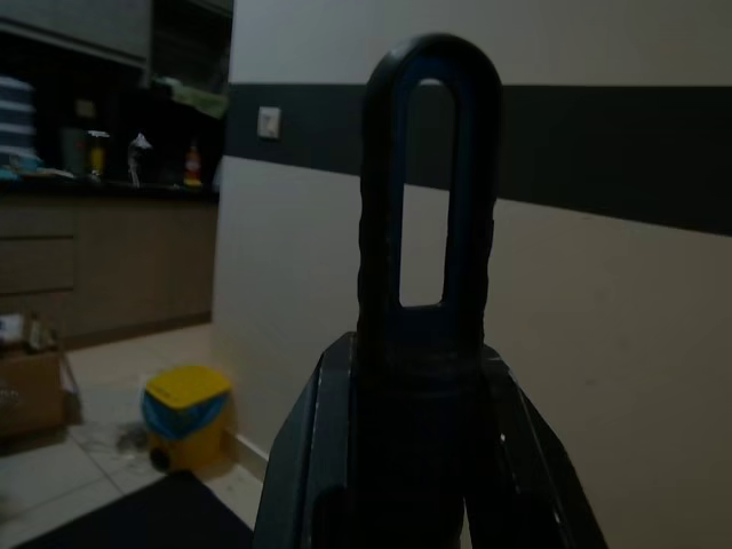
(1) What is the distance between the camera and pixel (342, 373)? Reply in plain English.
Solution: Pixel (342, 373) has a depth from the camera of 0.083 meters.
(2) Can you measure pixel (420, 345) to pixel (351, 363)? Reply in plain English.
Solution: The distance separating pixel (420, 345) and pixel (351, 363) is roughly 0.014 meters.
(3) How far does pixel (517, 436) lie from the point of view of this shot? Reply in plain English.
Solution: From where the picture was taken, pixel (517, 436) is about 0.073 meters away.
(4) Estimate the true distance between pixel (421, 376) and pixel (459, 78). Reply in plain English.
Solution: The 3D distance between pixel (421, 376) and pixel (459, 78) comes to 0.048 meters.
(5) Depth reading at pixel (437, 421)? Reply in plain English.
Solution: The distance between the lens and pixel (437, 421) is 0.079 meters.
